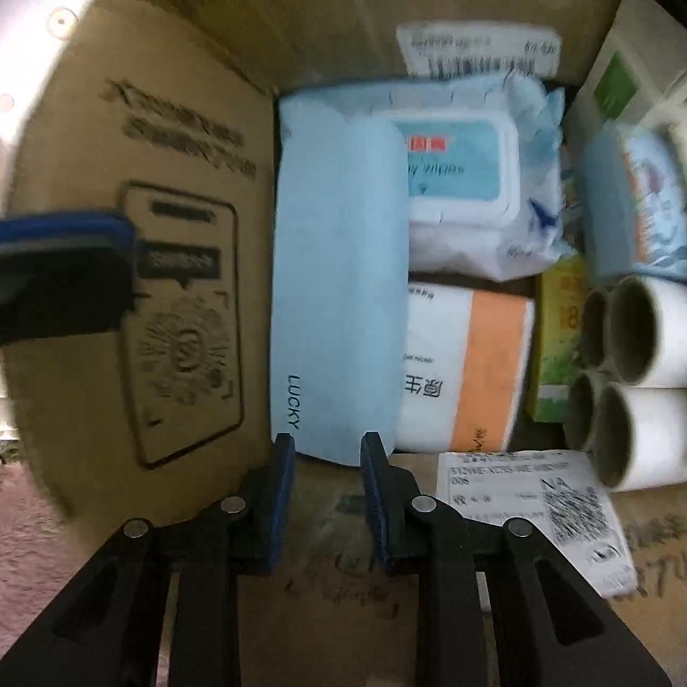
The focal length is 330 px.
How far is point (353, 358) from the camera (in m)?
0.137
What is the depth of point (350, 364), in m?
0.138
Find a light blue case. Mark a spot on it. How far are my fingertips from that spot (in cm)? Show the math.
Where the fingertips would meet: pixel (324, 441), depth ≈ 12.9 cm
Light blue case: pixel (312, 282), depth ≈ 13.8 cm
Forward = object depth - fingertip depth = 13.8 - 12.9 = 0.9 cm
Right of the fingertips ≈ -0.5 cm
Down from the fingertips ≈ -6.7 cm
Total distance = √(forward² + right² + down²) = √(0.9² + (-0.5)² + (-6.7)²) = 6.8 cm
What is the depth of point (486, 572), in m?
0.063
